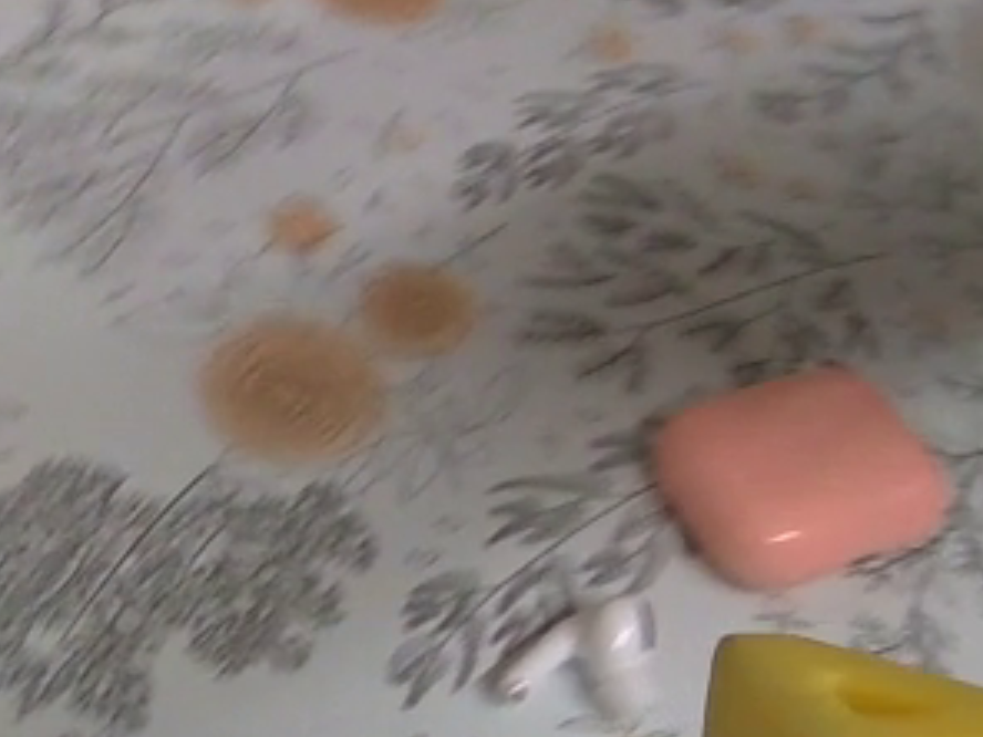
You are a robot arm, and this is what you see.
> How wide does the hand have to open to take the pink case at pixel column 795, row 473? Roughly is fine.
Around 0.06 m.
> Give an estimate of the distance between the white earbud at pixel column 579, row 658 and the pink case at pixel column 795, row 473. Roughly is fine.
Around 0.06 m.
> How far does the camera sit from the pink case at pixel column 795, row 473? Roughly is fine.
Around 0.27 m.
